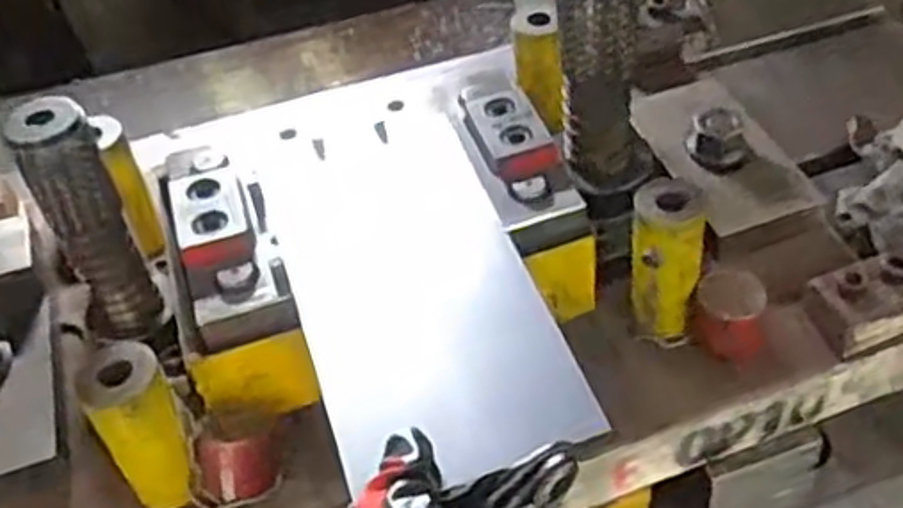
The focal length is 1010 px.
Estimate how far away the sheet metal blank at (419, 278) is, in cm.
54.4
